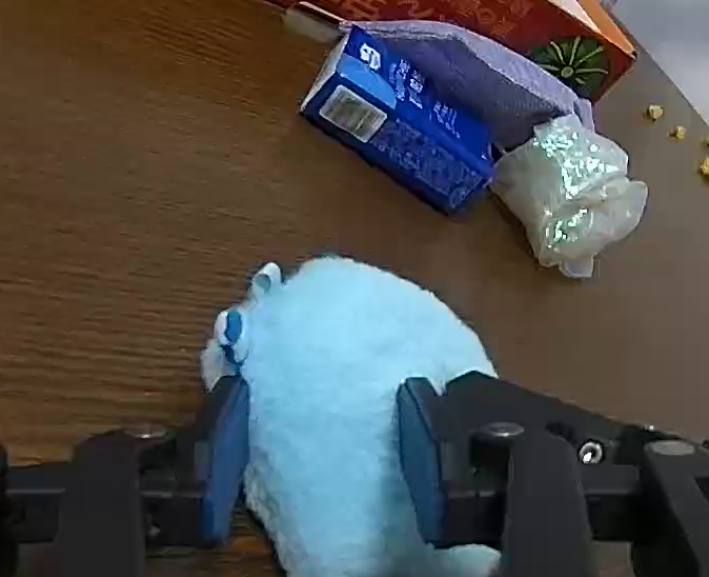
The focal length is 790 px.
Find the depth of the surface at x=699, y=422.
33.8 cm.

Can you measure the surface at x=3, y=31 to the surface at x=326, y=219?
12.4 cm.

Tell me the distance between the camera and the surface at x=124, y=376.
17.6 cm.

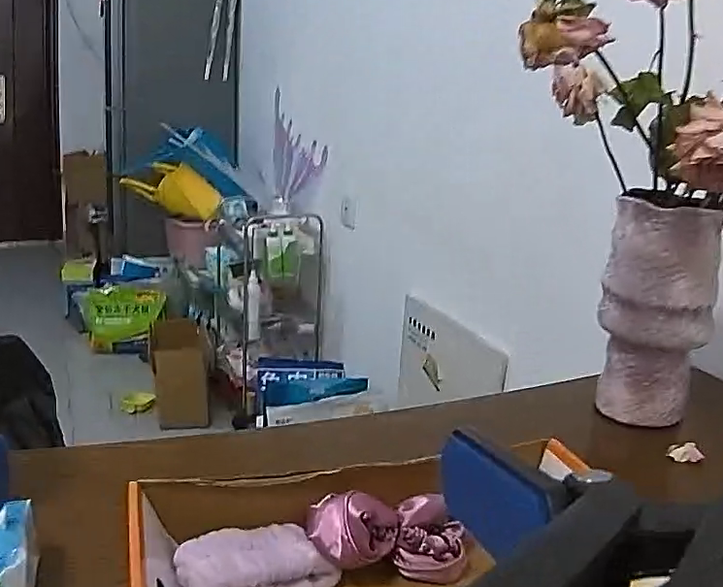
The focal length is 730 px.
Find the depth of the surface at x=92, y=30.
419.9 cm.

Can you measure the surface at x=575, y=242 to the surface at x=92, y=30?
397.5 cm.

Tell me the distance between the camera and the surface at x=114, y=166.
297.0 cm.

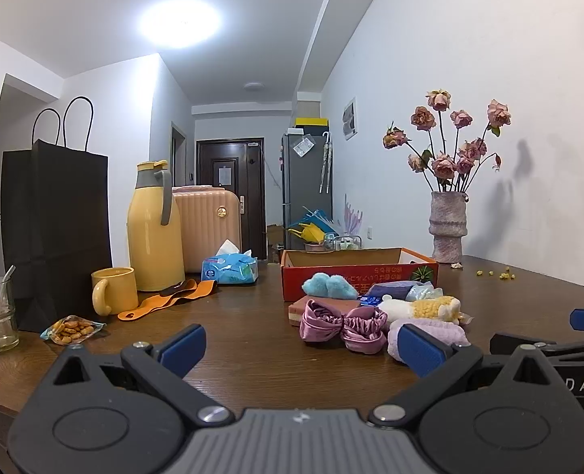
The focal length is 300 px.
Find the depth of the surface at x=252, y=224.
514.6 cm.

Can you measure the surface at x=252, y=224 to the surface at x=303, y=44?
311.5 cm.

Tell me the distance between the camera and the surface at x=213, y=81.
368.7 cm.

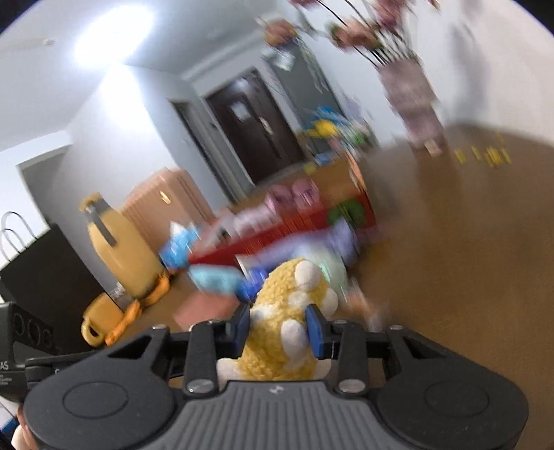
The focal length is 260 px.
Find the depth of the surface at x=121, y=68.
210.8 cm.

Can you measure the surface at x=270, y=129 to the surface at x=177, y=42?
244.2 cm.

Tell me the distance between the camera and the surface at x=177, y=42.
244.3 cm.

